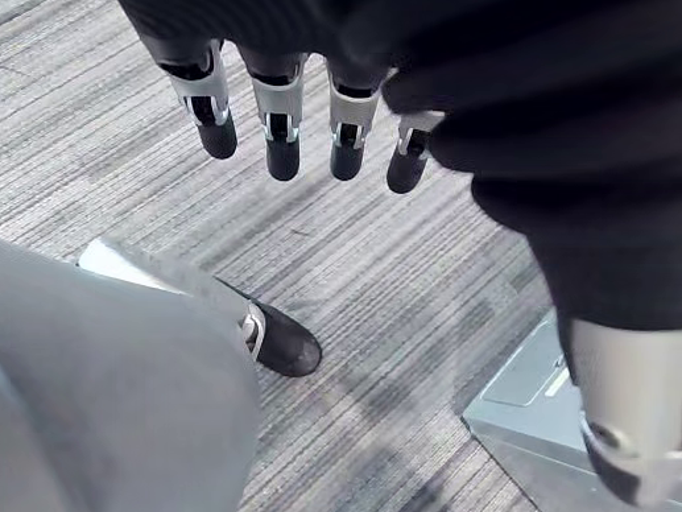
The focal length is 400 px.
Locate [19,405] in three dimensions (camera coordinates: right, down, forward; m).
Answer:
(-0.082, 0.038, 0.107)

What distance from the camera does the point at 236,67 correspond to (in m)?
0.577

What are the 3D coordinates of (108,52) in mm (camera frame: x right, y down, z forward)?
(-315, -277, 561)

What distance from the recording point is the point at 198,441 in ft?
0.515

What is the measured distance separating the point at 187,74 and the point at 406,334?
459 mm

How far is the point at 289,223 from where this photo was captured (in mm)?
543

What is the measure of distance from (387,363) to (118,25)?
59.1 cm

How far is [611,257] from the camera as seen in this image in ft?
0.191

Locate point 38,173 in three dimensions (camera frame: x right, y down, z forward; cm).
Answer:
(-37.4, -10.2, 51.6)

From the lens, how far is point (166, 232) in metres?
0.520

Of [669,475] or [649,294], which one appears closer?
[649,294]

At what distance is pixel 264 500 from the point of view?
471 mm

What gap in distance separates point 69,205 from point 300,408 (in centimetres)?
38.0

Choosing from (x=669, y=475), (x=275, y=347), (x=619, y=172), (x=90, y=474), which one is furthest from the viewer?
(x=275, y=347)

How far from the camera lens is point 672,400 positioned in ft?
0.233

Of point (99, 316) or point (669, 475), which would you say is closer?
point (669, 475)

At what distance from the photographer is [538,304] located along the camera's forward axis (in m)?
0.557

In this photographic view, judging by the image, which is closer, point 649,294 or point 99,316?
point 649,294

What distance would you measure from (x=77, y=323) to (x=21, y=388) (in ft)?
0.078

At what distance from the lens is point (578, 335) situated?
0.073m

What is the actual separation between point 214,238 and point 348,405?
0.899 feet

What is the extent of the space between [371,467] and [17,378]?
1.505 ft

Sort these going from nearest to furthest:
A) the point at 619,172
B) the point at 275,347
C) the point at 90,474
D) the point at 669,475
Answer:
the point at 619,172
the point at 669,475
the point at 90,474
the point at 275,347
